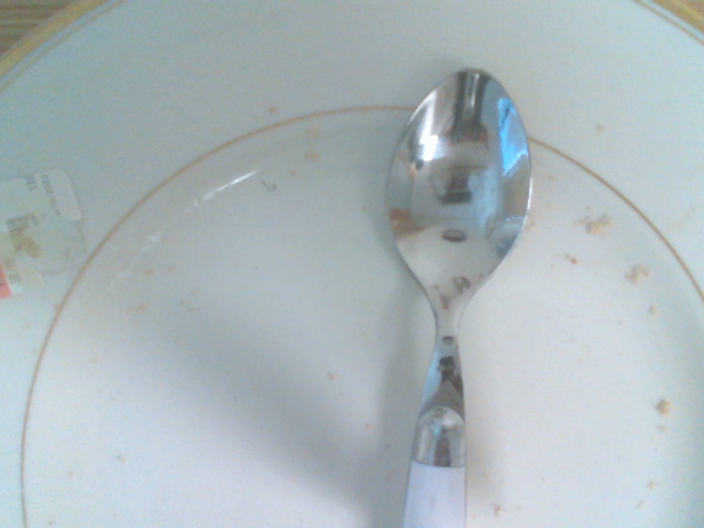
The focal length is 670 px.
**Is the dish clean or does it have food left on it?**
It isn't clean, as there are small crumbs scattered over it.

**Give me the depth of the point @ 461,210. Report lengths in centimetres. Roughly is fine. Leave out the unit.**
16

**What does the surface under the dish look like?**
It looks like light brown wood, though only a little of it shows at the top corners.

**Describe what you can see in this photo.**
A shiny metal spoon with a pale handle lies on a white plate with gold-coloured lines. Small crumbs are scattered over the plate, and a small printed piece that looks like a label or wrapper is at the left edge. A bit of a wood-like surface shows at the top corners.

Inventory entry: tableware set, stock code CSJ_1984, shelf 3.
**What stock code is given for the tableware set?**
The stock code is CSJ_1984.

